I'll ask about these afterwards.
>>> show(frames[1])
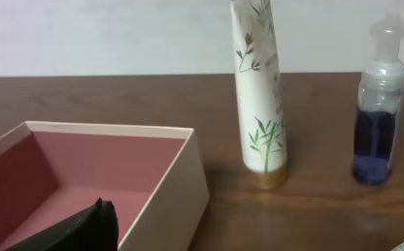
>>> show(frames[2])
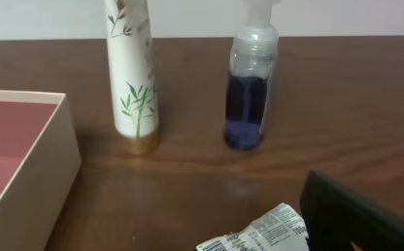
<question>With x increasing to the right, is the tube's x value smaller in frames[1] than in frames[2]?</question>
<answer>No.</answer>
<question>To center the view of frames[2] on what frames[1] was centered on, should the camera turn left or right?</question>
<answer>Left.</answer>
